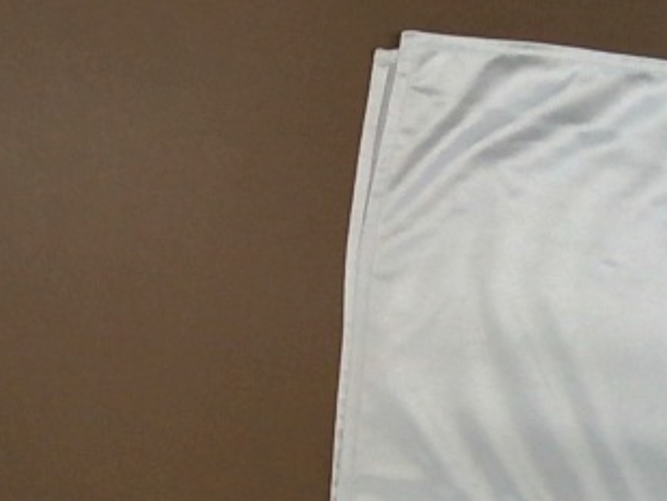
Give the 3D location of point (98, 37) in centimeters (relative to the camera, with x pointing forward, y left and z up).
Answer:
(62.7, 17.9, 16.1)

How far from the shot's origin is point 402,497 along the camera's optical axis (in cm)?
64.2

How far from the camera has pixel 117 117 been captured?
0.629 m

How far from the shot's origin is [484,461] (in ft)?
2.111

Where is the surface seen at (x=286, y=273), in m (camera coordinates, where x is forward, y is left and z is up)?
(0.636, 0.037, -0.017)

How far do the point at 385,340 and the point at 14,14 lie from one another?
37.5 centimetres

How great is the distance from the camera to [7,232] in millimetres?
628

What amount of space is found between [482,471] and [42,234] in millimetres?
383

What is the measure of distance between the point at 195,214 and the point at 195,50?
0.124 m

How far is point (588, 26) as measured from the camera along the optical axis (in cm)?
63.9

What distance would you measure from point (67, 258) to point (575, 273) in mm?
386

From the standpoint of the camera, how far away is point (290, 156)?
63.4cm

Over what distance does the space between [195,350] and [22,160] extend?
0.643 ft

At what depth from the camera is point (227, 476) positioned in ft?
2.092

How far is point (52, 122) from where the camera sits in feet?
2.058

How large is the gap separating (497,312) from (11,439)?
0.385 m

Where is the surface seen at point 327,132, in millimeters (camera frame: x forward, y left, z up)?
(634, 6, 89)

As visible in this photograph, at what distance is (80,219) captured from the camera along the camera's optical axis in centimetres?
63.0
